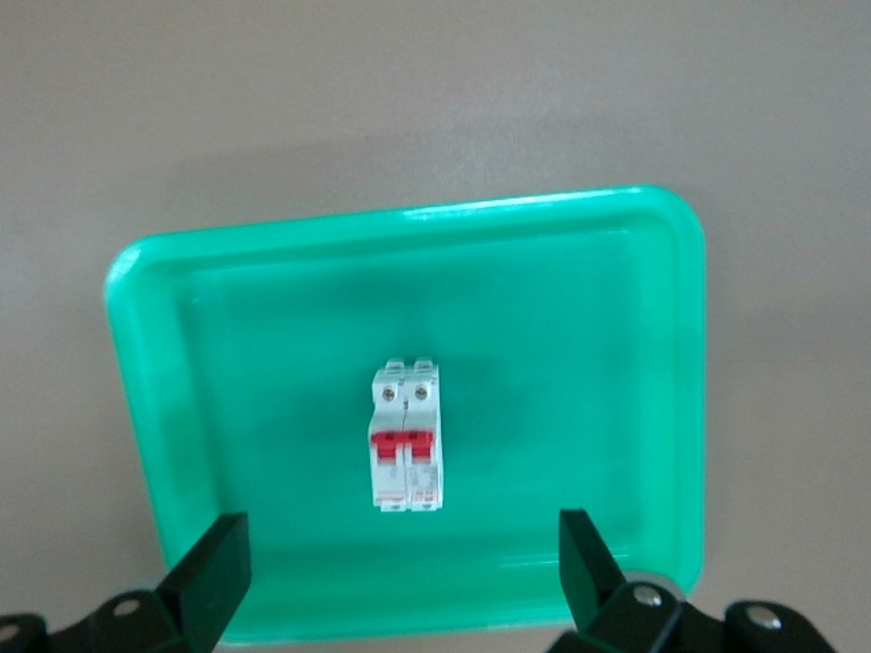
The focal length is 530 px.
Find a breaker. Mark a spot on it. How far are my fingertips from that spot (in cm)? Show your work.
Where the fingertips would meet: at (404, 520), depth ~ 16.4 cm
Breaker: at (407, 453), depth ~ 27.3 cm
Forward = object depth - fingertip depth = 27.3 - 16.4 = 10.9 cm
Right of the fingertips ~ -0.5 cm
Down from the fingertips ~ 0.5 cm
Distance = sqrt(forward**2 + right**2 + down**2) = sqrt(10.9**2 + (-0.5)**2 + 0.5**2) = 10.9 cm
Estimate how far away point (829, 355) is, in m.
0.32
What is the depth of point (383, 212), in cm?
28.7
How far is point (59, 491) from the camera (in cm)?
34.7
